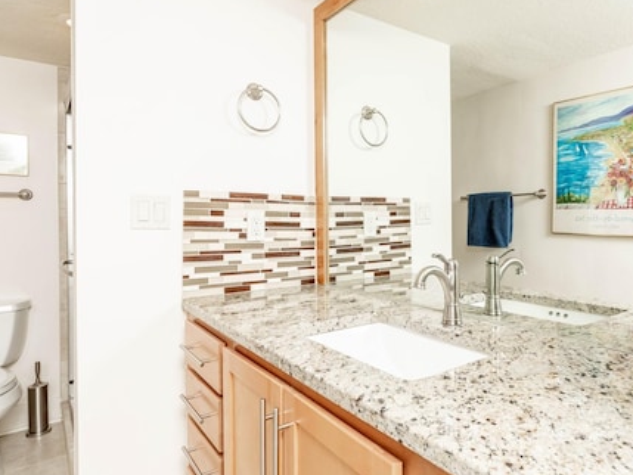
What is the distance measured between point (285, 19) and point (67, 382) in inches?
92.9

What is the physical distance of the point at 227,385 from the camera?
3.83 ft

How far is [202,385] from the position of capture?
1.37 meters

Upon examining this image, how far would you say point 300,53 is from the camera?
1.82 metres

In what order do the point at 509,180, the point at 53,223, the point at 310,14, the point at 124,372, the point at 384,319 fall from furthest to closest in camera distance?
1. the point at 53,223
2. the point at 310,14
3. the point at 124,372
4. the point at 384,319
5. the point at 509,180

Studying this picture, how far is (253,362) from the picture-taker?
107 cm

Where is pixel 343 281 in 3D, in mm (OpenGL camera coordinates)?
(121, -181, -1775)

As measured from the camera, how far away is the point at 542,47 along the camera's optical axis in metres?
0.93

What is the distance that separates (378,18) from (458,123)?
2.10 feet

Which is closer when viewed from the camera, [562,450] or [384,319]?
[562,450]

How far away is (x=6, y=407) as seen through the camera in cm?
203

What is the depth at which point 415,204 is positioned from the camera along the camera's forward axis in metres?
1.45

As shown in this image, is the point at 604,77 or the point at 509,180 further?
the point at 509,180

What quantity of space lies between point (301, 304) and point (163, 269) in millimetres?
511

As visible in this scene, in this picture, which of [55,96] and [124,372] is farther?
[55,96]

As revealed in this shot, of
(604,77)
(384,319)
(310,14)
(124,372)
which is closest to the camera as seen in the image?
(604,77)

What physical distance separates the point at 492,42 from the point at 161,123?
3.67 ft

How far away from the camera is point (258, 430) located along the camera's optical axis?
39.5 inches

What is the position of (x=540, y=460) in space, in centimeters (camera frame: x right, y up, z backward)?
(25, -25, -45)

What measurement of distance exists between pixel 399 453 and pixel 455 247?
73cm

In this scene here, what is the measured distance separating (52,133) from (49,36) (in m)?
0.58

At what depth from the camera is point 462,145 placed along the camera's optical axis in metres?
1.17

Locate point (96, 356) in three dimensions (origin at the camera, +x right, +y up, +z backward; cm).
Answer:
(-69, -38, -147)
